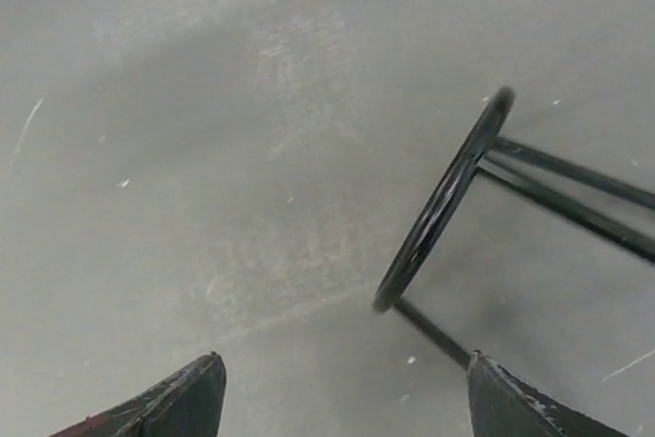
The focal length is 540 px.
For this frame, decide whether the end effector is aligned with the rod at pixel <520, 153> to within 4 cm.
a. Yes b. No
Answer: b
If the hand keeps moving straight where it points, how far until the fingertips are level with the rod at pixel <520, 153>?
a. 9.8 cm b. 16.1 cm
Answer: a
